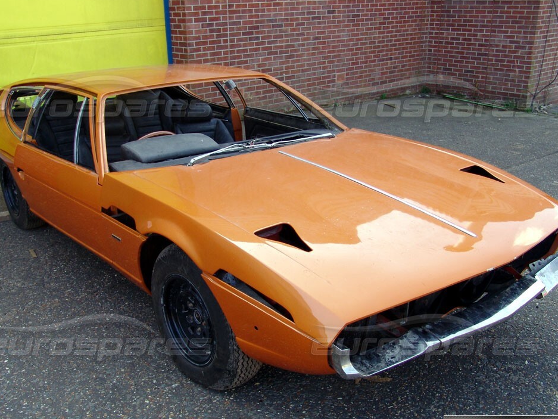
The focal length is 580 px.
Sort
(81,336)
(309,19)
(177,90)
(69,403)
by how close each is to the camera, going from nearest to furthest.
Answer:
(69,403) → (81,336) → (177,90) → (309,19)

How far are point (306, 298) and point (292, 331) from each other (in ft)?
0.47

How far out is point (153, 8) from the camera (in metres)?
7.36

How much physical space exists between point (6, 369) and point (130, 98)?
194 centimetres

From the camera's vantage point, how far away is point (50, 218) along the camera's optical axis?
403cm

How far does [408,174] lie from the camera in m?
3.29

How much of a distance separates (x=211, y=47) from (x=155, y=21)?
78 centimetres

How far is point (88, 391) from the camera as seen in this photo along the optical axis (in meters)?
2.85

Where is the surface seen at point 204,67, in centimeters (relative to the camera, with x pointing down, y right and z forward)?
(-106, -56, 433)

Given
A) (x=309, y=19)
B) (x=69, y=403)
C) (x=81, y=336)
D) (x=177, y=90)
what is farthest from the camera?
(x=309, y=19)

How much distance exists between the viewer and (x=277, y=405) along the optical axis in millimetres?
2755

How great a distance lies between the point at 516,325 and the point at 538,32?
6853 mm

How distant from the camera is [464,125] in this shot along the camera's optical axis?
828cm

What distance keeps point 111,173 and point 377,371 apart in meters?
1.87

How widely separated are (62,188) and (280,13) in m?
5.41

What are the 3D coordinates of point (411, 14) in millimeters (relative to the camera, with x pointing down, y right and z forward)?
(-3270, 2228, 9892)

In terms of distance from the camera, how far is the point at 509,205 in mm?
3002

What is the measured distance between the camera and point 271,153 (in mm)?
3553

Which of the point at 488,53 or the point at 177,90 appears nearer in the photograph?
the point at 177,90

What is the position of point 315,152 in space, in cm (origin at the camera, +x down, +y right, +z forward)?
(-35, 22, 358)

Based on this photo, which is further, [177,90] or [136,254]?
[177,90]

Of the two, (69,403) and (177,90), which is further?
(177,90)

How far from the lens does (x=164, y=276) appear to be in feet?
9.40
